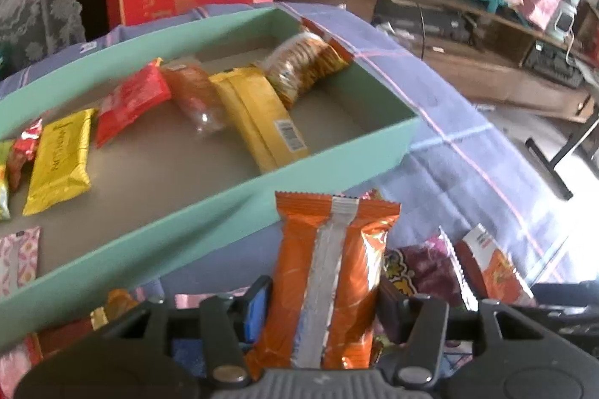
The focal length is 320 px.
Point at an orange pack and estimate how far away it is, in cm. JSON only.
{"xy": [326, 279], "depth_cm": 11.7}
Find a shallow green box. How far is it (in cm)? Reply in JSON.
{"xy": [139, 166], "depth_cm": 23.1}
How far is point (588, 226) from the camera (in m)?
1.028
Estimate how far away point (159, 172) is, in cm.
23.1
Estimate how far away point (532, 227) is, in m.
0.267
